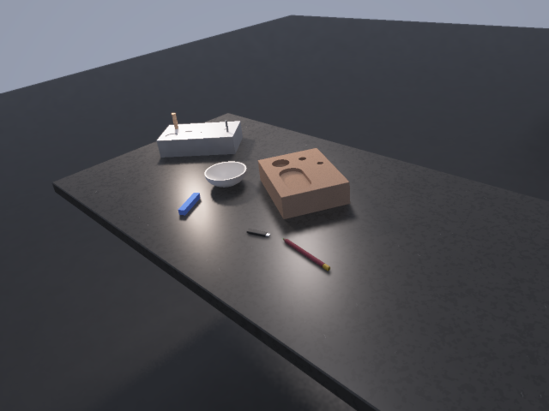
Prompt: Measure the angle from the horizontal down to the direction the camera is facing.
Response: 30°

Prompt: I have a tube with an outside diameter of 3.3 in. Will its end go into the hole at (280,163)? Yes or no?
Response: no

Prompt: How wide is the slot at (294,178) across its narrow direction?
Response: 2.0 in

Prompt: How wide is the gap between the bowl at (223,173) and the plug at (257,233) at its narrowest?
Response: 6.7 in

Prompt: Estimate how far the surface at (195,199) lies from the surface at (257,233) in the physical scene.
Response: 8.0 in

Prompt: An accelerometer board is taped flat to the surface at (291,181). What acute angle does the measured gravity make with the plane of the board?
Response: 89°

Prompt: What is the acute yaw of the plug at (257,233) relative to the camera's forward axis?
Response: 60°

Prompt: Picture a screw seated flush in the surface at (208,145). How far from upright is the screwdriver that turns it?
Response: 90°

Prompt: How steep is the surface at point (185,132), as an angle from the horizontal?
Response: 1°

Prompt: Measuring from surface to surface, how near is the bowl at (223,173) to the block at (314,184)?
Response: 1.1 in

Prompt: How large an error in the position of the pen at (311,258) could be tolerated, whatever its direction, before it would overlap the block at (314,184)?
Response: 2.8 in

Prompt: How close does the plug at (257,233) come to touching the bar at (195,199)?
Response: 6.2 in

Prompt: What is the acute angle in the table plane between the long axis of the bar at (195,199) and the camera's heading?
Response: 21°

